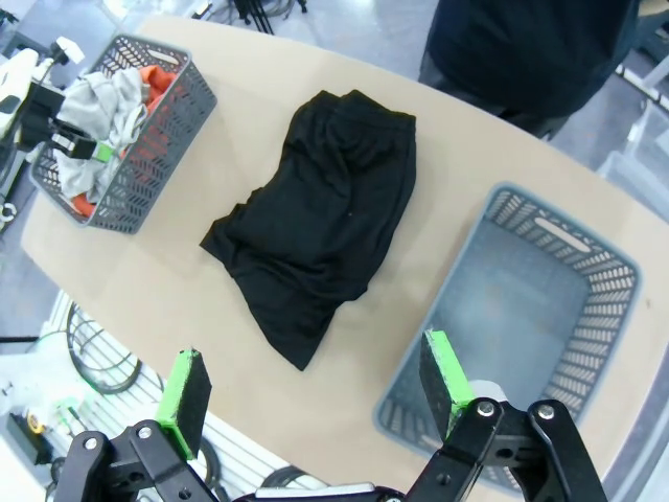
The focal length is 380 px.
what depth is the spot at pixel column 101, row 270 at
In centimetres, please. 58.5 cm
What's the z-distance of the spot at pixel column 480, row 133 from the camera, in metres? 0.519 m
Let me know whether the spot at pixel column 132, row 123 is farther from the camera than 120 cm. no
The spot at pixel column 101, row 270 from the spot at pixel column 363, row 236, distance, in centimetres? 45.9 cm
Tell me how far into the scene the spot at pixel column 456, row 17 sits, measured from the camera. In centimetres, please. 49.0 cm
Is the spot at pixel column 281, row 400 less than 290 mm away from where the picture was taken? no
